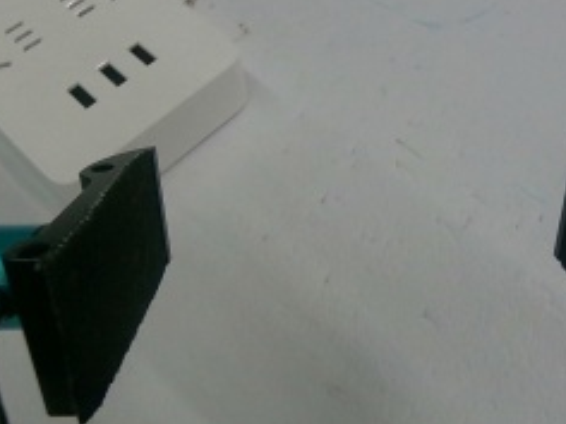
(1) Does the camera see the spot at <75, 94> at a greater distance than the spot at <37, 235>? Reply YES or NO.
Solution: YES.
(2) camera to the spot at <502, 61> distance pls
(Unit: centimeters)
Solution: 23.6 centimetres.
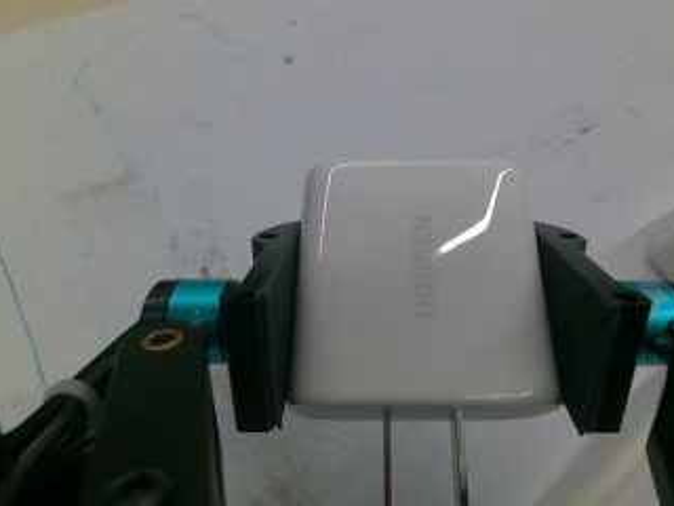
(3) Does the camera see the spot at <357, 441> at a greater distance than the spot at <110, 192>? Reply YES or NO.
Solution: NO.
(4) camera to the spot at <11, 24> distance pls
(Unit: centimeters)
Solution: 25.2 centimetres.
